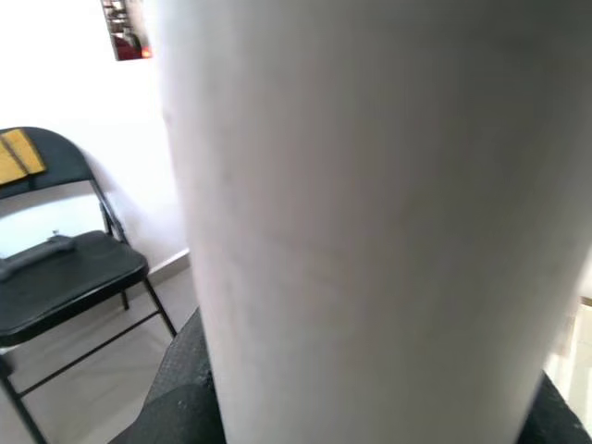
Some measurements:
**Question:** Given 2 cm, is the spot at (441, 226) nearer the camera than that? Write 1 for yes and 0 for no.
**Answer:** 0

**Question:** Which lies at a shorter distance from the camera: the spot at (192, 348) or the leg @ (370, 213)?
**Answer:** Pretty sure it's the leg @ (370, 213).

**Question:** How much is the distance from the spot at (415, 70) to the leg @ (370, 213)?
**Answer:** 1.7 cm

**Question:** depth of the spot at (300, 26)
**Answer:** I'd say 4.1 cm.

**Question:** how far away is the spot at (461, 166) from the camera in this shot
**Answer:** It's about 4.5 cm away.

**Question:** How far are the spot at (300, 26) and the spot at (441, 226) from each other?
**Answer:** It comes to 3.0 cm.

